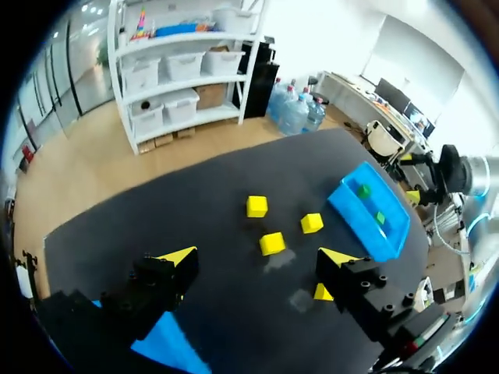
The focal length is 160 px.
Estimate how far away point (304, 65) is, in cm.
182.8
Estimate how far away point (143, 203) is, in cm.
27.2
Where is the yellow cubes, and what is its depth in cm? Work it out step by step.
Pixel: (272, 244)
Edge pixels: (269, 233), (274, 253)
Apparent span = √((274 − 269)² + (253 − 233)²) = 21 px
True span ≈ 3.4 cm
Depth = focal length × true span ÷ apparent span = 160 × 3.4 ÷ 21 = 25.9 cm
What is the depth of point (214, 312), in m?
0.200
